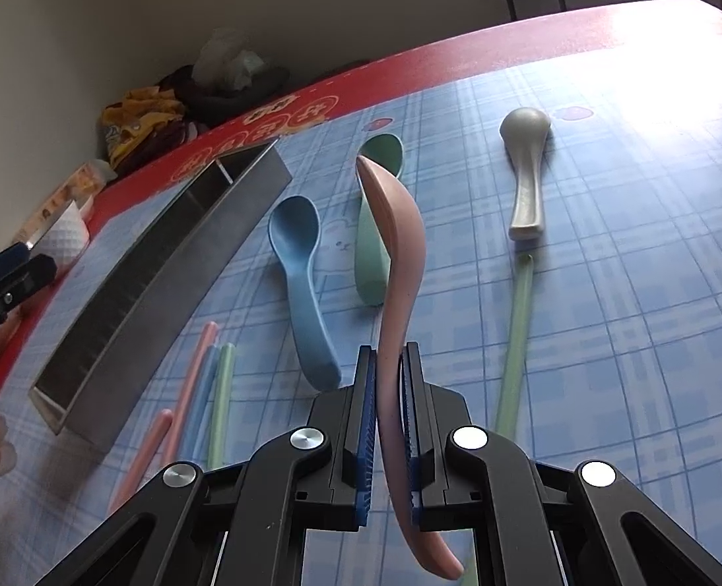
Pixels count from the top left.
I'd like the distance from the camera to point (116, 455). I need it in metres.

0.205 m.

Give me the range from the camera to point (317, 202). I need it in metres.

0.301 m.

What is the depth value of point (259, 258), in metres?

0.281 m.

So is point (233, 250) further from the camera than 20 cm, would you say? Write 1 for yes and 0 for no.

1

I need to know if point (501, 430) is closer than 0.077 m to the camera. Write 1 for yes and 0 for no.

0

